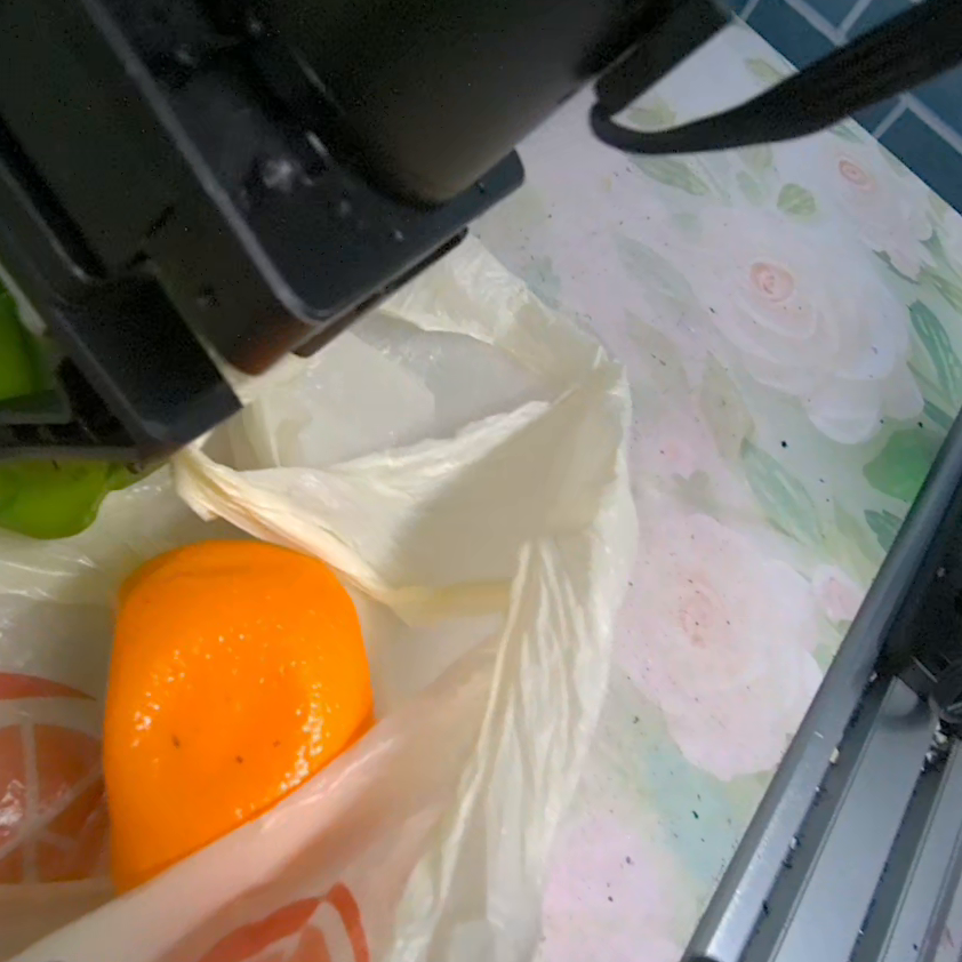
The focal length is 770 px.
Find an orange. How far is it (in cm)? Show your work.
Position in the image: (241, 697)
Edges: (222, 542), (244, 822)
Apparent size = √((244 - 222)² + (822 - 542)²) = 281 px
Physical size ≈ 5.2 cm
Distance = focal length · physical size / apparent size = 770 · 5.2 / 281 = 14.2 cm
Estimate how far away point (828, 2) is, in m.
0.528
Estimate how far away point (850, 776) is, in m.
0.270
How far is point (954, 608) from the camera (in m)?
0.311
